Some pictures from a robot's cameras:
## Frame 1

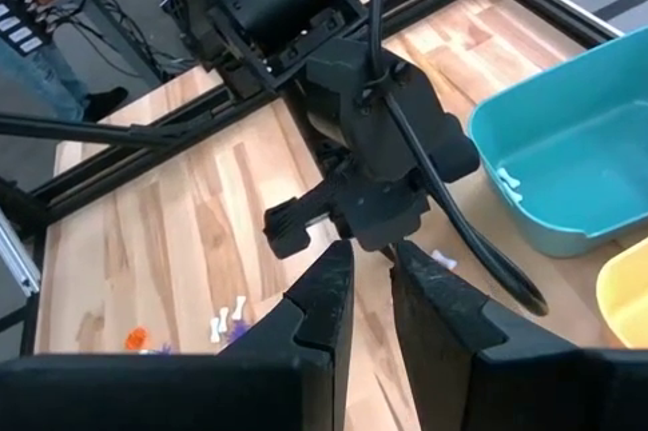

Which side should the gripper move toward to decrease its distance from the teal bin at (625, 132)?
right
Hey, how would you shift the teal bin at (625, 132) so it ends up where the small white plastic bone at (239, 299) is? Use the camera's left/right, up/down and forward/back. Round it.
left by 37 cm, down by 17 cm, forward by 5 cm
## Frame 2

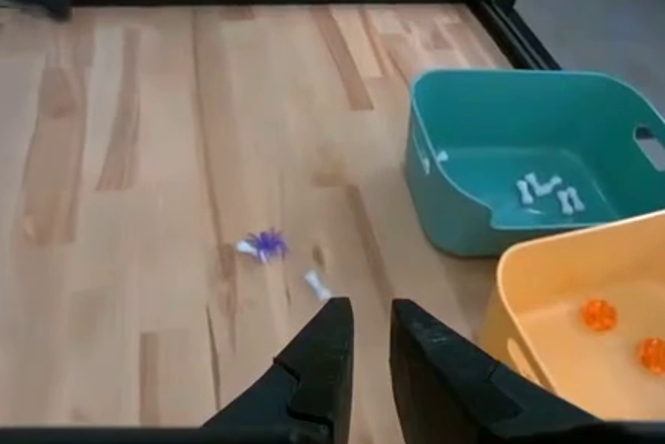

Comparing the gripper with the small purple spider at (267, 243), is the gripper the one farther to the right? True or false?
true
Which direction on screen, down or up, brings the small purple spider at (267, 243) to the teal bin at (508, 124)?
up
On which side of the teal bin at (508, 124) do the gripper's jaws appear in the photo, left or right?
left
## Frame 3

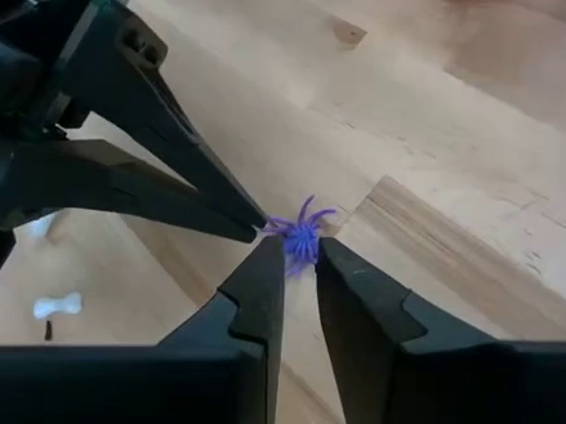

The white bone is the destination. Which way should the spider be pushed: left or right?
left
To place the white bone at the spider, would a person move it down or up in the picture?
up
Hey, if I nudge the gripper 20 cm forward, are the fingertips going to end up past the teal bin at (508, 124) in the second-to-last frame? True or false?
false
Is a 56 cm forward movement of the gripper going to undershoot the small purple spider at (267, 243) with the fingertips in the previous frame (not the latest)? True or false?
false
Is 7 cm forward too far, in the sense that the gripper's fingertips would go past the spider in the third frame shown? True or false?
true
